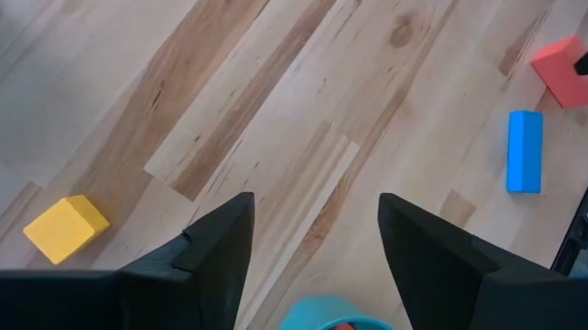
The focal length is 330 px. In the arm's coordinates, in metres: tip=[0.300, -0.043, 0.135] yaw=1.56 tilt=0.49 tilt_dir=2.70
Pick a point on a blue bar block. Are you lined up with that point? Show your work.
Blue bar block: pixel (525, 120)
Going straight down, the gripper lands at: (264, 194)
Offset right in the image ~ 0.239 m
Offset up in the image ~ 0.067 m
Image right, in the arm's axes = (cos(yaw), sin(yaw)) = (cos(1.56), sin(1.56)) = (0.011, 1.000)
Image up, in the arm's axes = (-sin(yaw), cos(yaw)) = (-1.000, 0.011)
Move = offset right * image right + offset up * image up = 0.239 * (0.011, 1.000) + 0.067 * (-1.000, 0.011) = (-0.064, 0.240) m
Target = tip + move = (0.300, -0.043) + (-0.064, 0.240) = (0.236, 0.197) m
Length of the move = sqrt((-0.064)**2 + 0.240**2) = 0.248 m
Lined up (within 0.02 m)? 0.248 >= 0.02, so no
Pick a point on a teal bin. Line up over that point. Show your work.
Teal bin: pixel (325, 311)
Going straight down, the gripper lands at: (264, 194)
Offset right in the image ~ 0.036 m
Offset up in the image ~ -0.077 m
Image right, in the arm's axes = (cos(yaw), sin(yaw)) = (cos(1.56), sin(1.56)) = (0.011, 1.000)
Image up, in the arm's axes = (-sin(yaw), cos(yaw)) = (-1.000, 0.011)
Move = offset right * image right + offset up * image up = 0.036 * (0.011, 1.000) + (-0.077) * (-1.000, 0.011) = (0.077, 0.035) m
Target = tip + move = (0.300, -0.043) + (0.077, 0.035) = (0.377, -0.008) m
Length of the move = sqrt(0.077**2 + 0.035**2) = 0.085 m
Lined up already (within 0.02 m)? 0.085 >= 0.02, so no
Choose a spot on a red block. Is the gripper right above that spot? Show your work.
Red block: pixel (578, 90)
Going straight down, the gripper lands at: (264, 194)
Offset right in the image ~ 0.292 m
Offset up in the image ~ 0.096 m
Image right, in the arm's axes = (cos(yaw), sin(yaw)) = (cos(1.56), sin(1.56)) = (0.011, 1.000)
Image up, in the arm's axes = (-sin(yaw), cos(yaw)) = (-1.000, 0.011)
Move = offset right * image right + offset up * image up = 0.292 * (0.011, 1.000) + 0.096 * (-1.000, 0.011) = (-0.093, 0.293) m
Target = tip + move = (0.300, -0.043) + (-0.093, 0.293) = (0.207, 0.250) m
Length of the move = sqrt((-0.093)**2 + 0.293**2) = 0.307 m
Lined up (within 0.02 m)? 0.307 >= 0.02, so no
